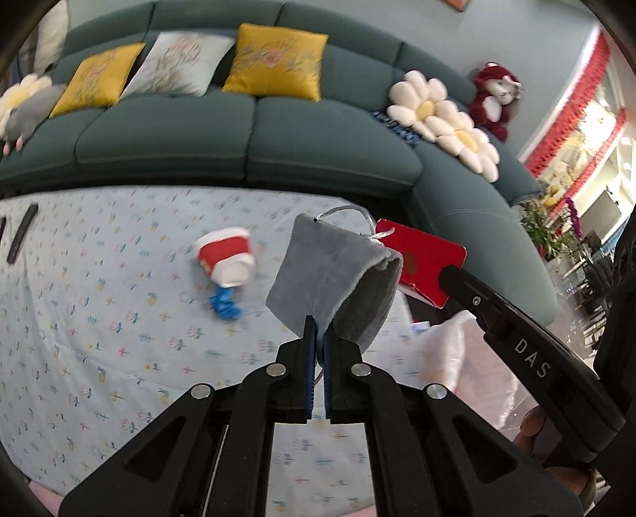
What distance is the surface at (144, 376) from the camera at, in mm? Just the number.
223

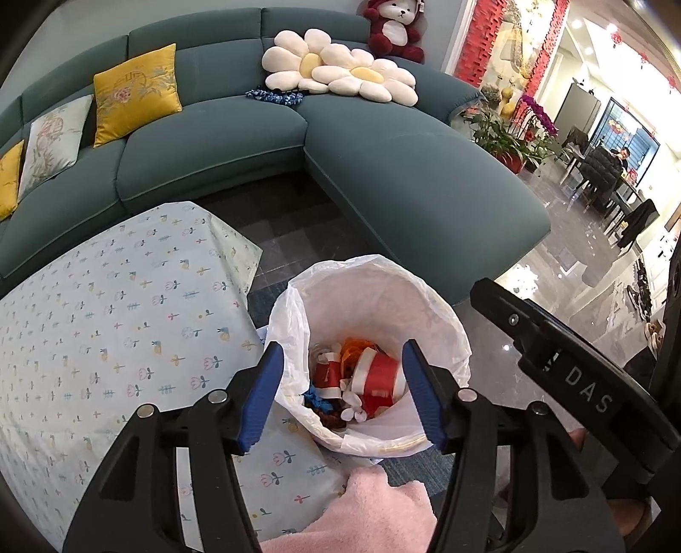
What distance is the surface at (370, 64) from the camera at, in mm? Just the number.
1055

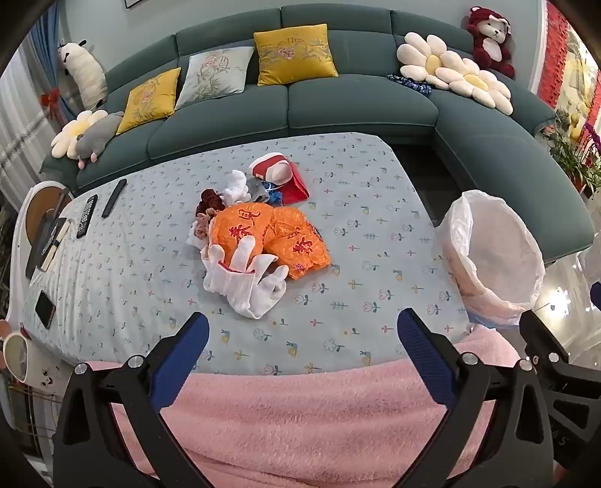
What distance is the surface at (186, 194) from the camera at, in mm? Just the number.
486

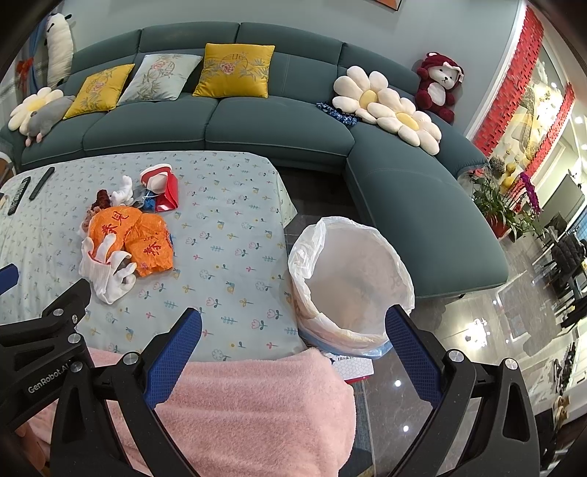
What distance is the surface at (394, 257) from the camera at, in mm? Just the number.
455

